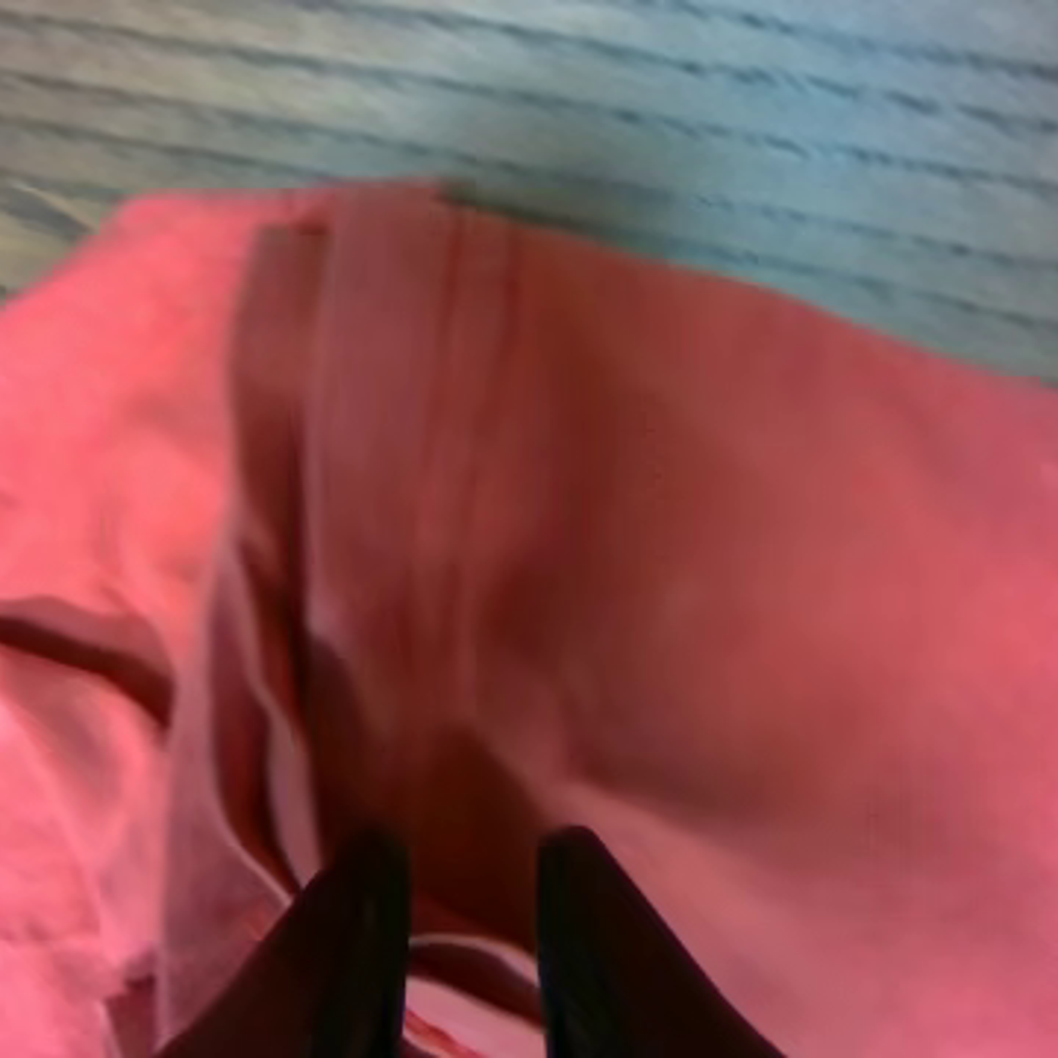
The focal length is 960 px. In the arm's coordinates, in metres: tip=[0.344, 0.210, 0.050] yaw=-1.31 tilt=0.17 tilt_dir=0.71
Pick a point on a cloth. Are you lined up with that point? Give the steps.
Cloth: pixel (407, 518)
Going straight down, the gripper lands at: (487, 712)
Offset right in the picture ≈ -0.012 m
Offset up in the picture ≈ 0.026 m
Picture right, in the arm's axes = (cos(yaw), sin(yaw)) = (cos(-1.31), sin(-1.31)) = (0.258, -0.966)
Picture up, in the arm's axes = (-sin(yaw), cos(yaw)) = (0.966, 0.258)
Move = offset right × picture right + offset up × picture up = -0.012 × (0.258, -0.966) + 0.026 × (0.966, 0.258) = (0.022, 0.018) m
New position = tip + move = (0.344, 0.210) + (0.022, 0.018) = (0.366, 0.228) m
Distance to move = √(0.022² + 0.018²) = 0.028 m
Lined up (within 0.02 m)? 0.028 ≥ 0.02, so no
